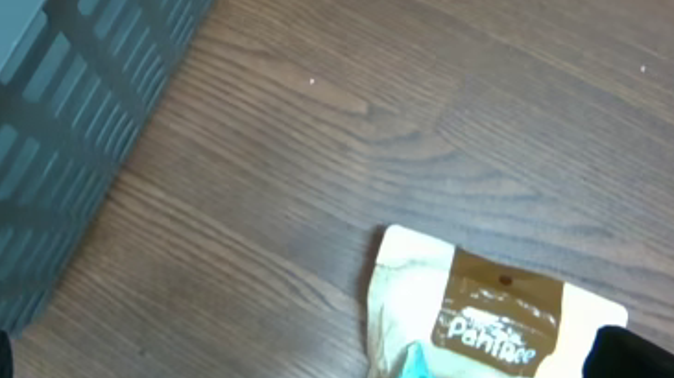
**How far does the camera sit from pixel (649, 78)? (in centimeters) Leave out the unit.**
44.3

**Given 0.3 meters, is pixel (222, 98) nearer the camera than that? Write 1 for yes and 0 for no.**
0

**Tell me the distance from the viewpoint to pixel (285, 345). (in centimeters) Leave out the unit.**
39.8

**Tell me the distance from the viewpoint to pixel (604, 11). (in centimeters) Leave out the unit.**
44.7

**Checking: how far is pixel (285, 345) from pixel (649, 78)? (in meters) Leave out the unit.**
0.319

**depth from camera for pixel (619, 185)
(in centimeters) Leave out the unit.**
43.1

